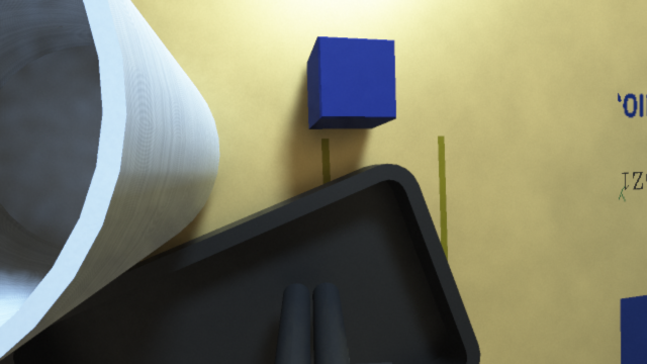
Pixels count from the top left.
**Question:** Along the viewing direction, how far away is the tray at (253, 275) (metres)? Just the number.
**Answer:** 0.147

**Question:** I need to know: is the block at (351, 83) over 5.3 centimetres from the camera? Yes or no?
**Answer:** yes

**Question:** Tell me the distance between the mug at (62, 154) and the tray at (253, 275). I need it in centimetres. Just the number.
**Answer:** 9.3

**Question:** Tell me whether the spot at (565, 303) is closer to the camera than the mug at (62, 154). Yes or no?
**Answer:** no

